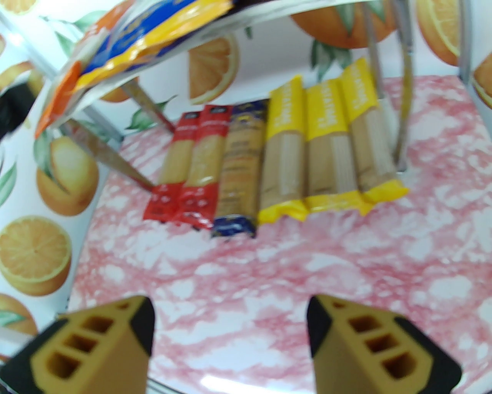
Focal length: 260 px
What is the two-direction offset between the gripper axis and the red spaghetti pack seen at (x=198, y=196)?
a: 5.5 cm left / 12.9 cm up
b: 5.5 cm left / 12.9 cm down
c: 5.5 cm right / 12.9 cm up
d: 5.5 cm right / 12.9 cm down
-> b
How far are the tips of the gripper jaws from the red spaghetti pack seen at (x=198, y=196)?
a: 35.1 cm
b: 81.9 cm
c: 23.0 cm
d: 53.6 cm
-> a
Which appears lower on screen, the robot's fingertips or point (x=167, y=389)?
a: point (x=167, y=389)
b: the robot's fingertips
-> a
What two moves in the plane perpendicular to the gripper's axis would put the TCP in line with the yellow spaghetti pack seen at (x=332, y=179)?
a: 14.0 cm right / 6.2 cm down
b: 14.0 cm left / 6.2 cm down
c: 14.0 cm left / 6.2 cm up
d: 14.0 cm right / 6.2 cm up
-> a
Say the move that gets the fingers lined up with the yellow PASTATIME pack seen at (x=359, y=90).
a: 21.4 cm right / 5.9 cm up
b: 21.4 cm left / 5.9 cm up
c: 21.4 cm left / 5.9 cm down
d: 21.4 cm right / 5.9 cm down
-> a
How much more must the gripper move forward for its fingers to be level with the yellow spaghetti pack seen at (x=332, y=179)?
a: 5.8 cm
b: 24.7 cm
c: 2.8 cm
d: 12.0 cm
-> b
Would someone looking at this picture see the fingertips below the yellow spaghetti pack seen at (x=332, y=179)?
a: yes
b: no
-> a
